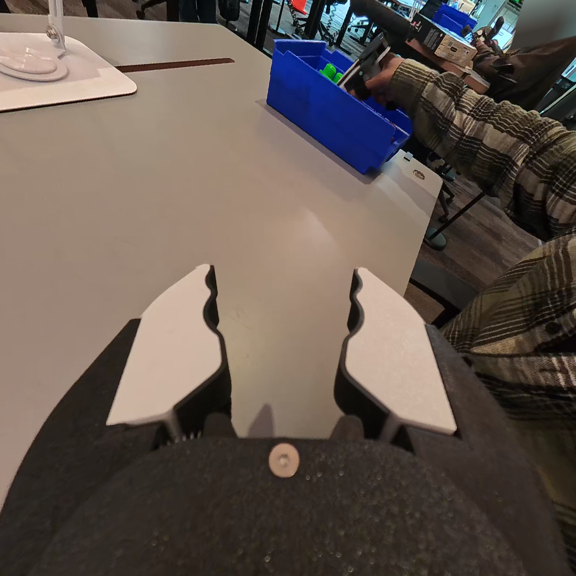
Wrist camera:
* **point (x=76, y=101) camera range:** 35 centimetres
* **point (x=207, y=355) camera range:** 8 centimetres
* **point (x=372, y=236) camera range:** 42 centimetres
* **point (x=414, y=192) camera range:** 56 centimetres
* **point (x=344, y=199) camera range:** 45 centimetres
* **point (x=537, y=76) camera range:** 130 centimetres
